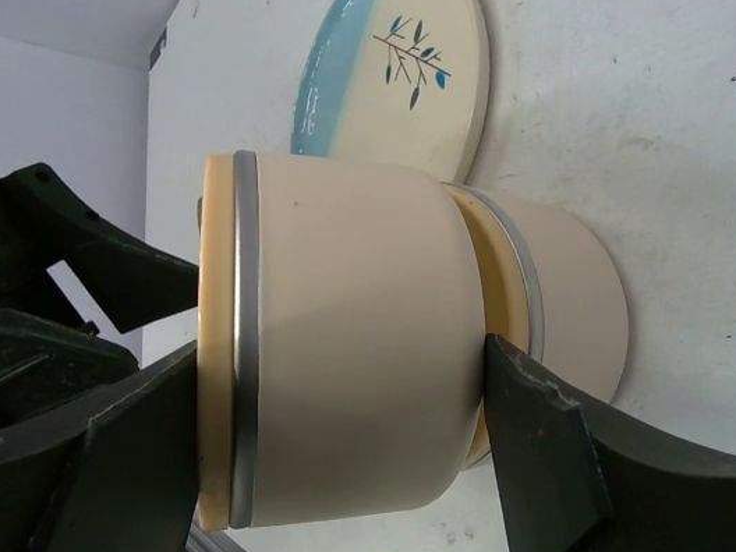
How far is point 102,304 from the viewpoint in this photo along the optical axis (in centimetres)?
30.3

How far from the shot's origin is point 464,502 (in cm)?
28.4

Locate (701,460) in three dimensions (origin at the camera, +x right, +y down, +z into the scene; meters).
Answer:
(0.040, 0.022, 0.064)

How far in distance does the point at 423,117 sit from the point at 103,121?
834 millimetres

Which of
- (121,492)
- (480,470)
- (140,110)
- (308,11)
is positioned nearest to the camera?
(121,492)

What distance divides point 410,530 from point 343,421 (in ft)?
0.755

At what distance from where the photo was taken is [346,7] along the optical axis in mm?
391

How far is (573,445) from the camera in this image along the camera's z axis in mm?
79

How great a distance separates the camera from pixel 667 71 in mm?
206

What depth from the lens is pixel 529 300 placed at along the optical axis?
0.174m

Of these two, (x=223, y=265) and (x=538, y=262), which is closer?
(x=223, y=265)

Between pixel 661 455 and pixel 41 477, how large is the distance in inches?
3.06

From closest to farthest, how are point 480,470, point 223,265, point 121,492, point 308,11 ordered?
point 121,492 → point 223,265 → point 480,470 → point 308,11

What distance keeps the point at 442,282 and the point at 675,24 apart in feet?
0.513

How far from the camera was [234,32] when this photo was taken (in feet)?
2.009

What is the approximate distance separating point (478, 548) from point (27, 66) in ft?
3.302

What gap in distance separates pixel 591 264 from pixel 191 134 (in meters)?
0.646

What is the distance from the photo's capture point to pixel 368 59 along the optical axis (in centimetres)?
36.5

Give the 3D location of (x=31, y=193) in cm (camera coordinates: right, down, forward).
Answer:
(-16.9, -4.2, 27.5)

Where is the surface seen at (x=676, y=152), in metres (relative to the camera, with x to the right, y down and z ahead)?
(0.116, -0.046, 0.202)

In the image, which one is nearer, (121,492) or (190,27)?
(121,492)

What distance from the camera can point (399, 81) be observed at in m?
0.336

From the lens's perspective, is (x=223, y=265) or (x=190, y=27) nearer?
(x=223, y=265)
